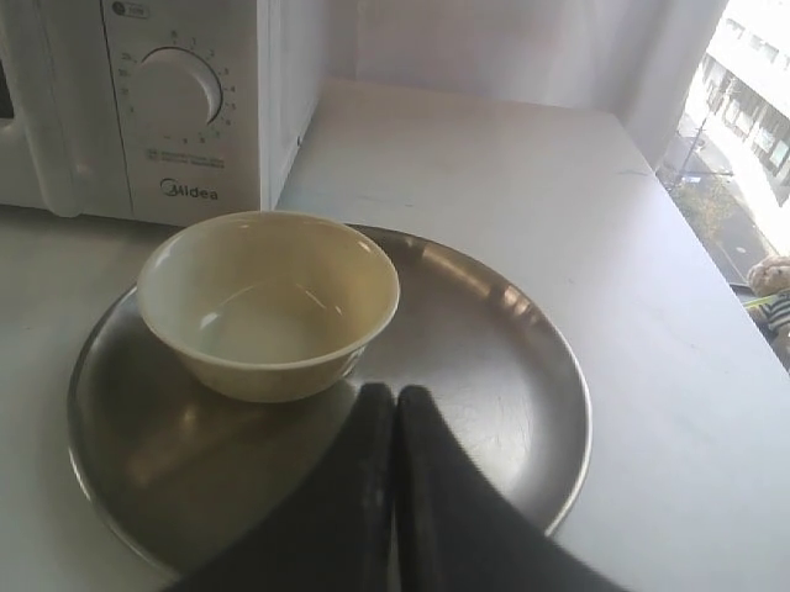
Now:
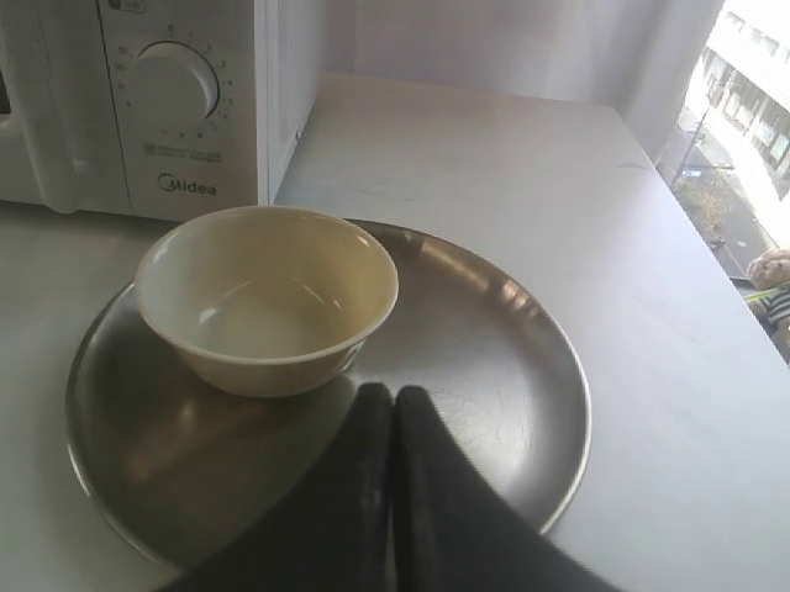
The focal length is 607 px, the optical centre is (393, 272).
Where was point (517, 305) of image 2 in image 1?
[518, 311]
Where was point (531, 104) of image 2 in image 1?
[531, 110]
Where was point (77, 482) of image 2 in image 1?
[78, 486]
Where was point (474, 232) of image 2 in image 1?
[475, 238]
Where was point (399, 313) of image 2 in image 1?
[400, 319]
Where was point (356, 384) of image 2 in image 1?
[356, 388]
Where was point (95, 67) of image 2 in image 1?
[99, 72]
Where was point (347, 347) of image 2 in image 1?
[348, 352]
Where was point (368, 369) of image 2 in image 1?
[369, 375]
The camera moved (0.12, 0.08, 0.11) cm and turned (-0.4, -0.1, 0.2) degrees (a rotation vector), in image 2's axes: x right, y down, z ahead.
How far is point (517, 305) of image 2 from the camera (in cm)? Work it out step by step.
Same point in image 1: (518, 311)
Lens distortion: small
Without the rotation = (518, 311) rotated by (0.4, 0.1, -0.2) degrees = (519, 306)
Shift in x = 519 - 517 = 2 px, too small to triangulate
Depth by eye ≈ 38.4 cm
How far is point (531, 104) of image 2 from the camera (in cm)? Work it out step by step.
Same point in image 1: (531, 110)
Lens distortion: small
Without the rotation = (531, 110) rotated by (0.4, 0.1, -0.2) degrees = (532, 105)
Shift in x = 532 - 531 = 1 px, too small to triangulate
Depth by eye ≈ 74.2 cm
